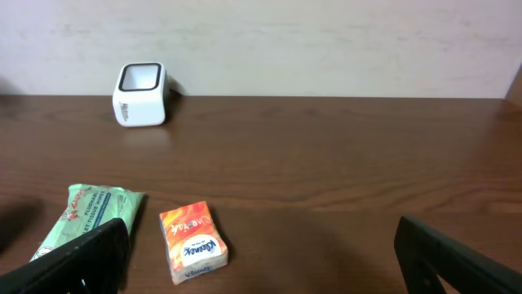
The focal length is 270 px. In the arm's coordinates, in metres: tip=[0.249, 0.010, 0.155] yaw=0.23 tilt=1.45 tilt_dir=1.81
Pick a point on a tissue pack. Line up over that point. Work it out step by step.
Tissue pack: pixel (193, 242)
Going straight down, the gripper lands: below the image
Error right in the image ≈ -0.064 m
Error up in the image ≈ 0.099 m
Image right, in the arm's axes = (cos(yaw), sin(yaw)) = (cos(0.23), sin(0.23)) = (0.974, 0.228)
Image up, in the arm's axes = (-sin(yaw), cos(yaw)) = (-0.228, 0.974)
Move = error right × image right + error up × image up = -0.064 × (0.974, 0.228) + 0.099 × (-0.228, 0.974) = (-0.085, 0.082) m
Goal = tip + move = (0.249, 0.010) + (-0.085, 0.082) = (0.164, 0.092) m
Distance to move = √((-0.085)² + 0.082²) = 0.118 m
Lined up to begin with (within 0.02 m)? 0.118 ≥ 0.02, so no
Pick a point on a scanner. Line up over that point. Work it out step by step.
Scanner: pixel (140, 93)
Going straight down, the gripper lands: below the image
Error right in the image ≈ -0.210 m
Error up in the image ≈ 0.371 m
Image right, in the arm's axes = (cos(yaw), sin(yaw)) = (cos(0.23), sin(0.23)) = (0.974, 0.228)
Image up, in the arm's axes = (-sin(yaw), cos(yaw)) = (-0.228, 0.974)
Move = error right × image right + error up × image up = -0.210 × (0.974, 0.228) + 0.371 × (-0.228, 0.974) = (-0.289, 0.313) m
Goal = tip + move = (0.249, 0.010) + (-0.289, 0.313) = (-0.040, 0.323) m
Distance to move = √((-0.289)² + 0.313²) = 0.426 m
Lined up to begin with (within 0.02 m)? 0.426 ≥ 0.02, so no
